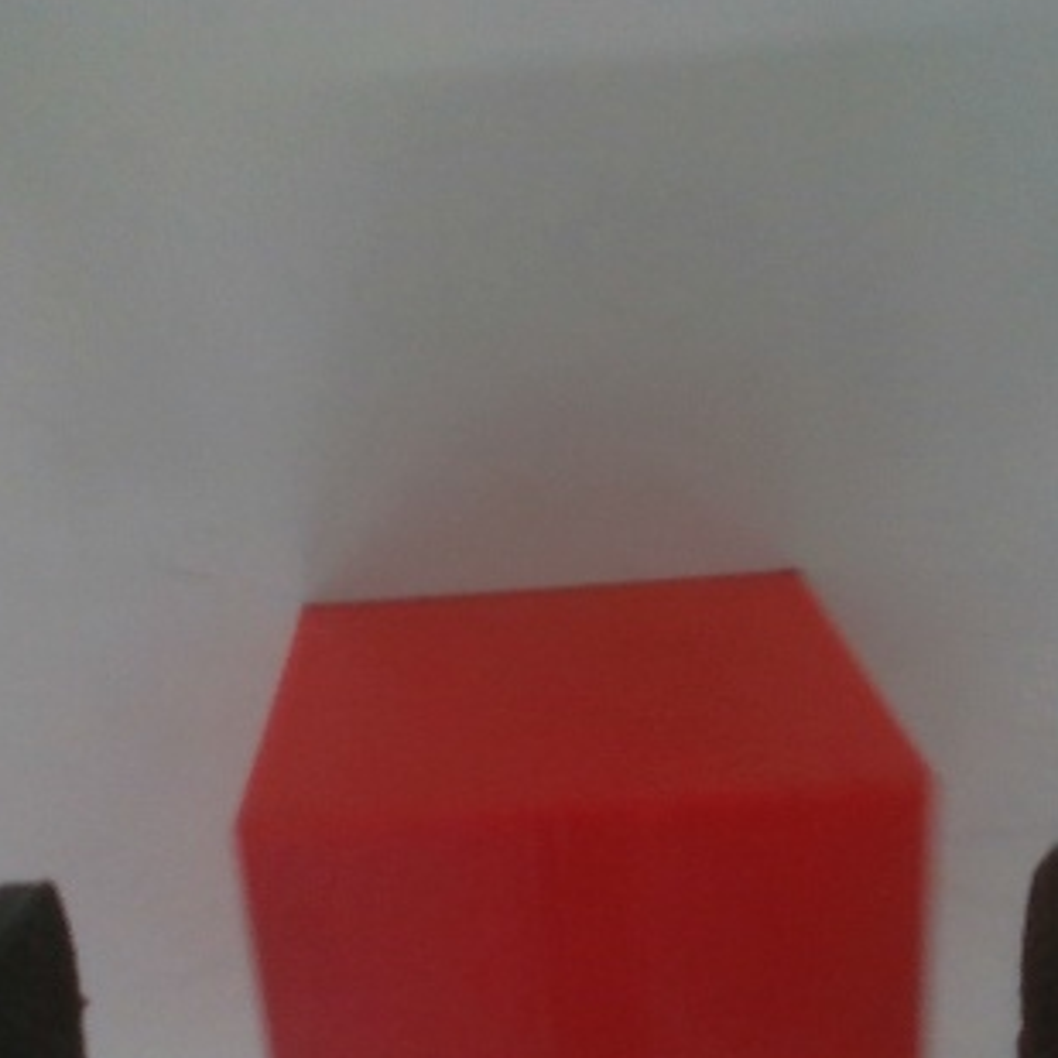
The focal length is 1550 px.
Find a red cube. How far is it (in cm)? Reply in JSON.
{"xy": [580, 826], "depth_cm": 11.5}
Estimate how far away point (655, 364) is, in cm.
15.2
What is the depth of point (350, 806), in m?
0.118
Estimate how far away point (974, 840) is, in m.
0.171
